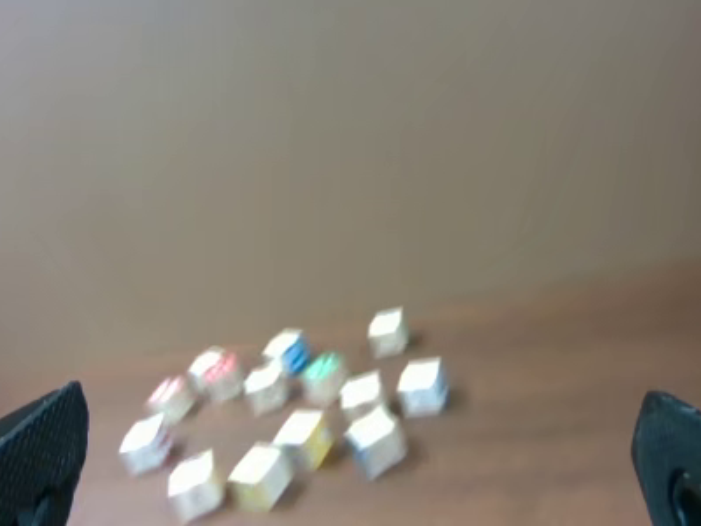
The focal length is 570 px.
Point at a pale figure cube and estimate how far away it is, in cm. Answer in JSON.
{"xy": [197, 490], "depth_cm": 43.3}
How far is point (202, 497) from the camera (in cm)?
43.5
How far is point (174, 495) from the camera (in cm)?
43.0
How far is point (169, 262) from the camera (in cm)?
72.1
